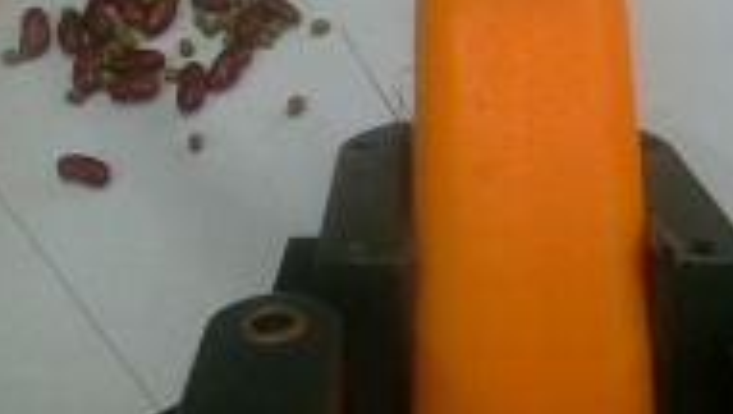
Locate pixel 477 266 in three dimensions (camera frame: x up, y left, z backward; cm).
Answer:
(-0.6, -1.1, -8.1)

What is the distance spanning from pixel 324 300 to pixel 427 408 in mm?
14

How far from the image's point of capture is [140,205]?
8.52 inches

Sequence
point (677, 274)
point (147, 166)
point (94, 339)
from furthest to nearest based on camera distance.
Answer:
point (147, 166) → point (94, 339) → point (677, 274)

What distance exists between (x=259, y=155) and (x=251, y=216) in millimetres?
18

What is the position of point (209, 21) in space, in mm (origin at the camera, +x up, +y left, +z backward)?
(54, 45, -241)

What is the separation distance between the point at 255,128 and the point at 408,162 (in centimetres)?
13.0

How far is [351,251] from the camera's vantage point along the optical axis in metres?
0.080

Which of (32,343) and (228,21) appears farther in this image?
(228,21)

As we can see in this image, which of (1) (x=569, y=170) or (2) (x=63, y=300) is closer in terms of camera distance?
(1) (x=569, y=170)

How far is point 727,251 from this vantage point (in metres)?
0.076

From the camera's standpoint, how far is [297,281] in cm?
8.7

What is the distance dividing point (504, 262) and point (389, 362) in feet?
0.048

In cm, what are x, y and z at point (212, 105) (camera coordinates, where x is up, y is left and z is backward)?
(2.8, 4.1, -22.9)

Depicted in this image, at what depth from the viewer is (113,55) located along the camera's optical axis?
23.8cm

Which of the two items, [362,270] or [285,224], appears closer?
[362,270]

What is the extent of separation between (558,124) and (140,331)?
0.461 feet

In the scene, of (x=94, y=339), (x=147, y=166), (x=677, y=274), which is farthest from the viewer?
(x=147, y=166)

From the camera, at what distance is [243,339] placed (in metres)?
0.072

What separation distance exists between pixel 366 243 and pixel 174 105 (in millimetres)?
161

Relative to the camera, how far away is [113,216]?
215mm

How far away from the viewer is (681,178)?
9.0 cm

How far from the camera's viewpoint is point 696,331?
7.6cm
